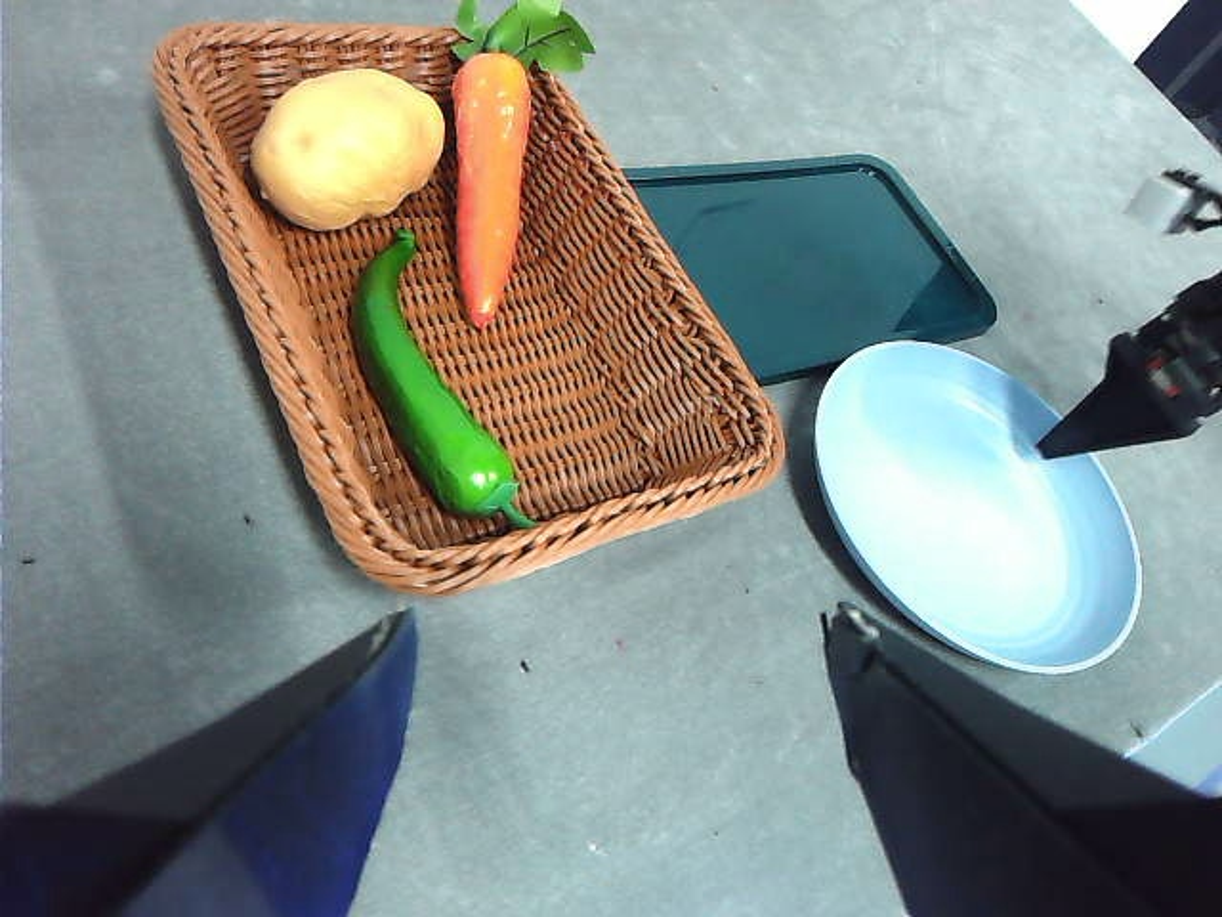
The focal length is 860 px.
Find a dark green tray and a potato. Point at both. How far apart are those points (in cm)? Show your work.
Dark green tray: at (802, 258), depth ≈ 55.0 cm
Potato: at (348, 148), depth ≈ 38.7 cm
Gap in the image plane ≈ 23.6 cm
Depth gap = 55.0 - 38.7 = 16.3 cm
Straight-line distance = √(gap in the image plane² + depth gap²) = √(23.6² + 16.3²) = 28.7 cm
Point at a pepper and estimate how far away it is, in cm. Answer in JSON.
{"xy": [424, 386], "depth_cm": 35.6}
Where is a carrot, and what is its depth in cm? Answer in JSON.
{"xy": [491, 163], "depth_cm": 42.1}
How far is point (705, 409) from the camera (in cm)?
39.7
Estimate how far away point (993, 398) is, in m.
0.526
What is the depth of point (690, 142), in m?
0.584
